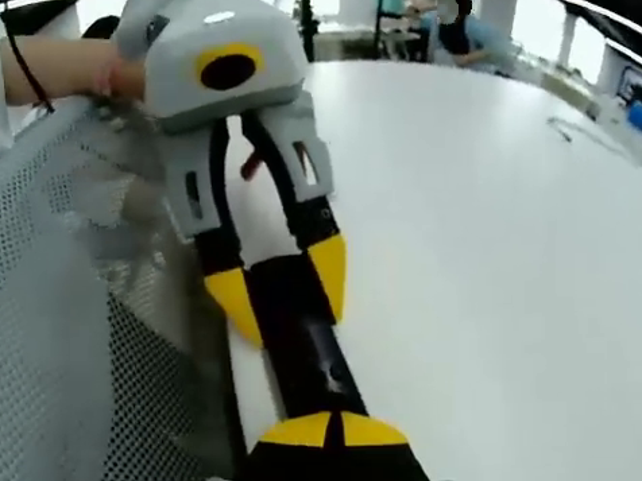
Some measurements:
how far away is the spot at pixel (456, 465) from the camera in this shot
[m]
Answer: Depth: 0.100 m.
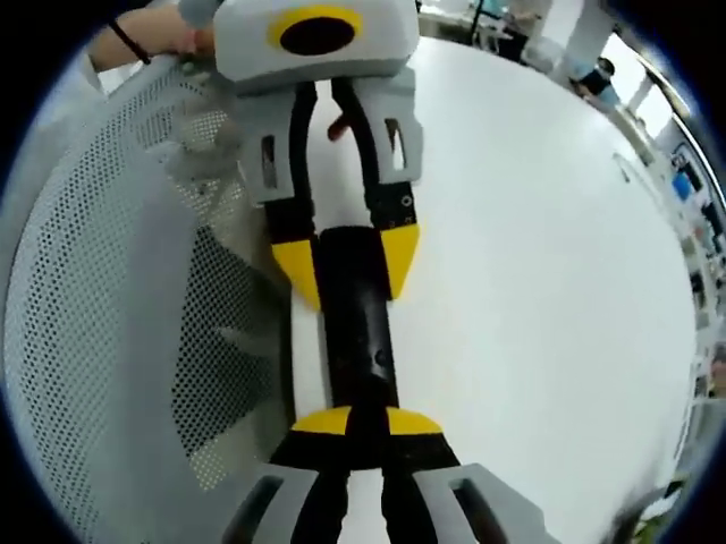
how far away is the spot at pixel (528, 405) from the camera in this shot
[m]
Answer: Depth: 0.133 m.
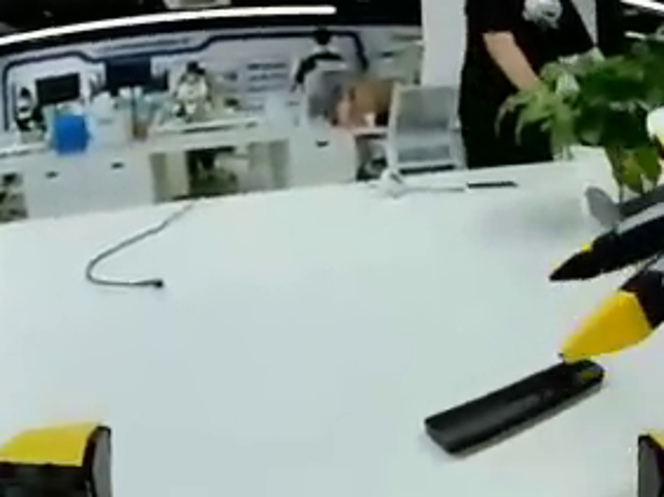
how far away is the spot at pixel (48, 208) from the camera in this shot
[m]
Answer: Depth: 2.426 m.
